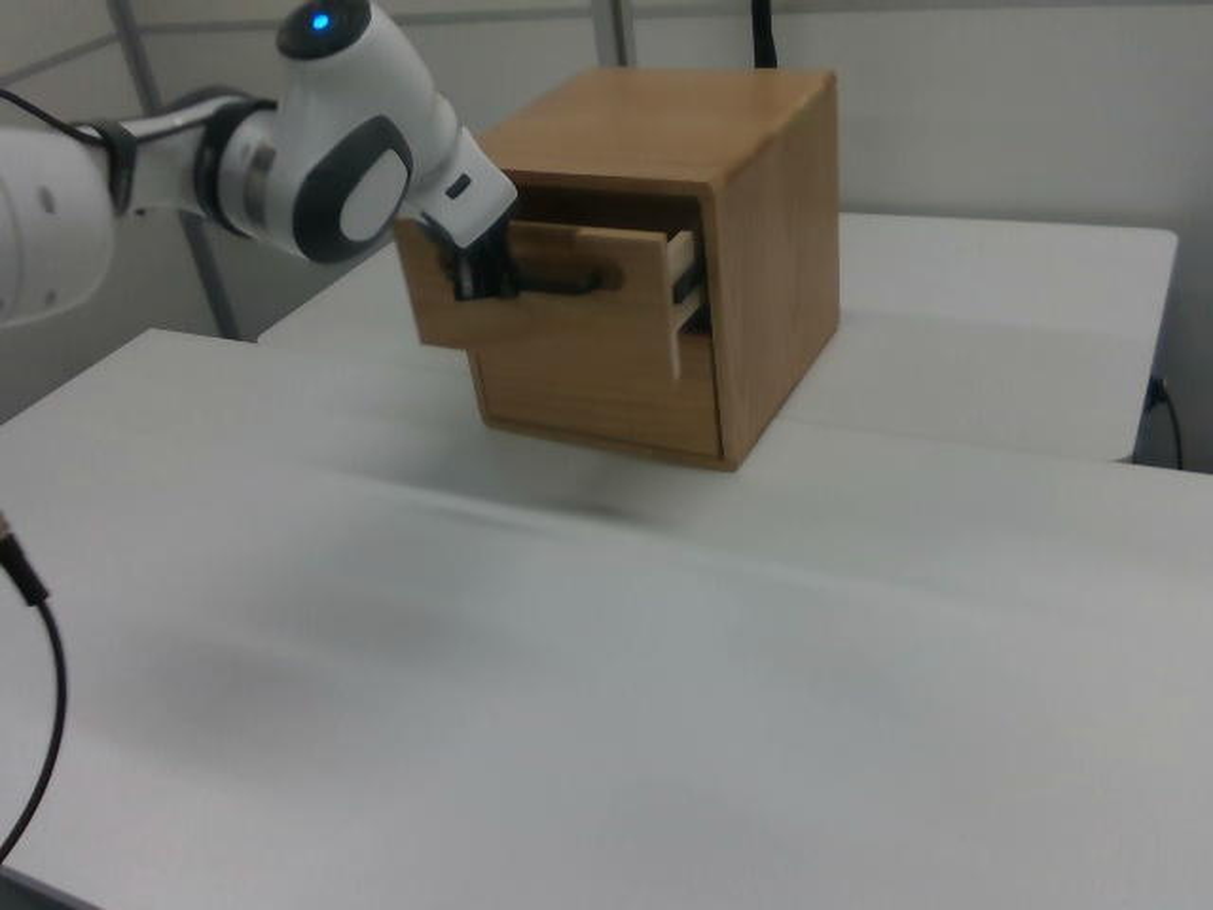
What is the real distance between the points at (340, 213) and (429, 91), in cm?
12.4
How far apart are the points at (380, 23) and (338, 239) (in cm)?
15.0
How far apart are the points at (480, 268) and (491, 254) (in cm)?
2.5
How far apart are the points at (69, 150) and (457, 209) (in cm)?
31.2
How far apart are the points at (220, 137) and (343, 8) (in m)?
0.127
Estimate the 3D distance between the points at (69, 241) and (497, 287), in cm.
46.2
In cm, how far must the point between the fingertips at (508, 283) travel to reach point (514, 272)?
1.2
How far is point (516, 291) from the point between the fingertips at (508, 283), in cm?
2.1
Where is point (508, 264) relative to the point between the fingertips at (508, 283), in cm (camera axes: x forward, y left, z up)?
-1.6, -0.1, 1.6
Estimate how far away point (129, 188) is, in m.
0.788
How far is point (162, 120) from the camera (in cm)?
82.4
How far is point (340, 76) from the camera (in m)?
0.781
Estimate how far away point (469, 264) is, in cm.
100.1
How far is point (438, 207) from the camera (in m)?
0.892
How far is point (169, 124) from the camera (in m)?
0.819
